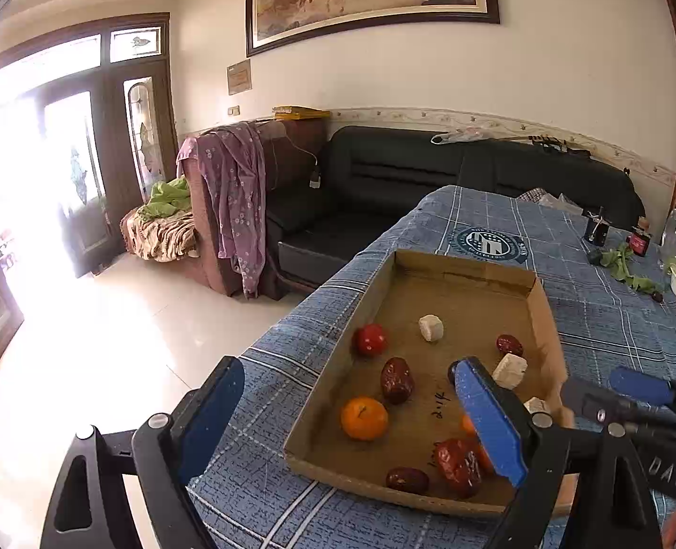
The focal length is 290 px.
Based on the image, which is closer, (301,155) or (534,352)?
(534,352)

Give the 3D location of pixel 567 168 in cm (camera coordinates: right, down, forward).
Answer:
(110.7, -52.2, 102.3)

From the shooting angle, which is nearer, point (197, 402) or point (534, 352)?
point (197, 402)

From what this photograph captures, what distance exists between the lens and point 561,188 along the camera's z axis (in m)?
1.05

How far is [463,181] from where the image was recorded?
129.9cm

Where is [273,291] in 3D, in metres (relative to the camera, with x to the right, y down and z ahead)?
(-0.349, 0.094, 1.567)

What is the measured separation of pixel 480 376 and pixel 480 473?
4.74 inches

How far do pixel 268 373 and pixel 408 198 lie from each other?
52.96 inches

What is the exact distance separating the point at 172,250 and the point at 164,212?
0.44 m

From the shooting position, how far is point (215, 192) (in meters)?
1.28

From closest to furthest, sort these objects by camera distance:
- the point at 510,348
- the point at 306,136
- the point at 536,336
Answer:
the point at 510,348
the point at 536,336
the point at 306,136

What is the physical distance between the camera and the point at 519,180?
45.50 inches

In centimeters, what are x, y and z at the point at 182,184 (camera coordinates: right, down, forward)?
(-124.0, -71.9, 201.4)

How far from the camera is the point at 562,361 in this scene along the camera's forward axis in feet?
0.66

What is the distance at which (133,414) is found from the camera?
938 mm

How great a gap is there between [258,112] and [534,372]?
2534 millimetres

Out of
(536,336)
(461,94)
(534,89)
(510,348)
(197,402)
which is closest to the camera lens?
(197,402)

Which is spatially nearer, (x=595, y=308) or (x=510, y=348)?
(x=510, y=348)

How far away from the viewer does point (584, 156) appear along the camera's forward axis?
1.00 metres

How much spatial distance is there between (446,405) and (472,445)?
53mm

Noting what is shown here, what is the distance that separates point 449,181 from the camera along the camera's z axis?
1.35 meters

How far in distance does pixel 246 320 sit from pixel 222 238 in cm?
44.1

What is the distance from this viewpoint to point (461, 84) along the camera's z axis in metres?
1.29
